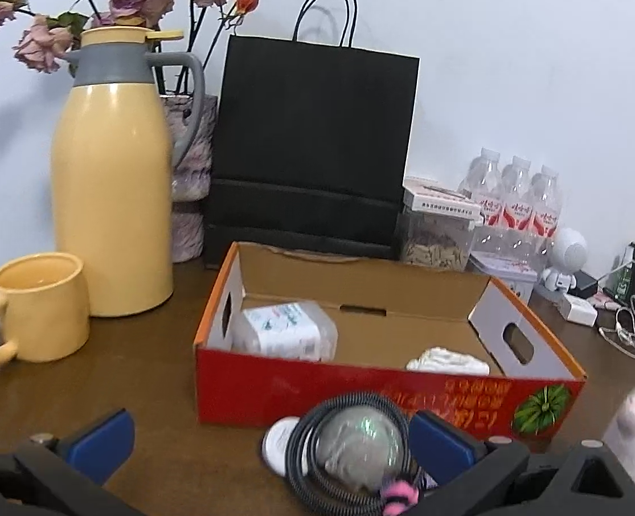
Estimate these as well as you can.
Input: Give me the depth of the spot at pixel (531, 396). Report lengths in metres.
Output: 0.305
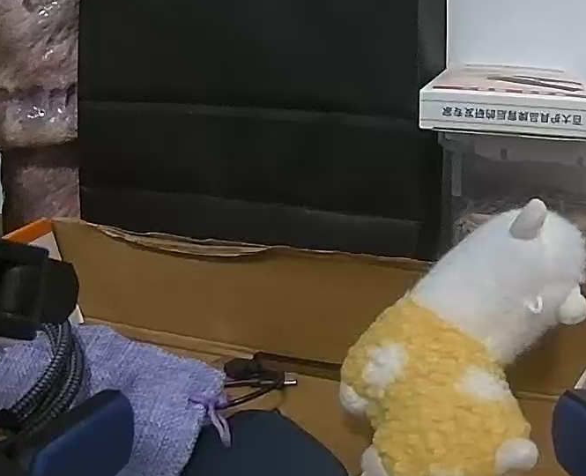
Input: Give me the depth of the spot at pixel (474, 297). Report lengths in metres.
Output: 0.256
